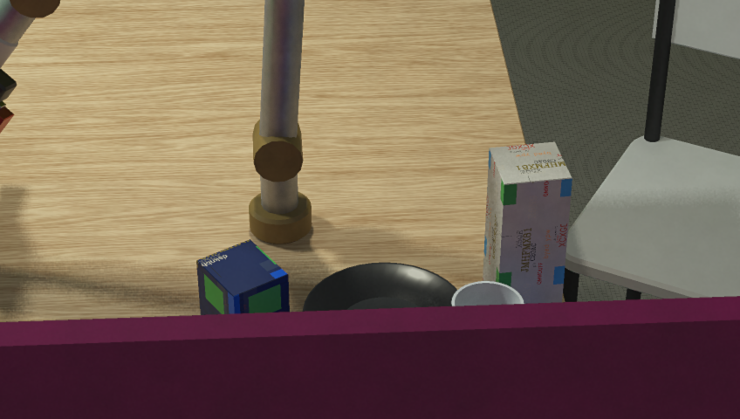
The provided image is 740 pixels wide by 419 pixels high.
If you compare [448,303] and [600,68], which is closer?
[448,303]

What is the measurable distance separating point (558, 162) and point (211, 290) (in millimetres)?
385

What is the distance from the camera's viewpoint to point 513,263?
1741 mm

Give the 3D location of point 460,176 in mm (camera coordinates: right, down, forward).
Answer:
(112, -41, 2035)

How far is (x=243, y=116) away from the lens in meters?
2.151

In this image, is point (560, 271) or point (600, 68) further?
point (600, 68)

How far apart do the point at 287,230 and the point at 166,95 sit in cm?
38.5

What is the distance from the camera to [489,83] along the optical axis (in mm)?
2221

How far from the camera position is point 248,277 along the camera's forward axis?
5.502ft

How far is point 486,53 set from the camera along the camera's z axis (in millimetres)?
2287

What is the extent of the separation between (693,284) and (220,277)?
110.2 cm

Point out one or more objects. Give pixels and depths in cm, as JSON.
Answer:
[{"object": "box", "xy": [527, 220], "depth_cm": 171.2}]

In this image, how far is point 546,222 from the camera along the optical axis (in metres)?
1.717

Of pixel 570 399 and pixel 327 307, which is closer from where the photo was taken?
pixel 570 399

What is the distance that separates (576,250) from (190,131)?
78.0cm

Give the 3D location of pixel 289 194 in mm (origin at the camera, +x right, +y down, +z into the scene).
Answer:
(-94, -18, 1897)

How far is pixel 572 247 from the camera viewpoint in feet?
8.656

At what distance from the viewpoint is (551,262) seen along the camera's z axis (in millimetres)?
1749
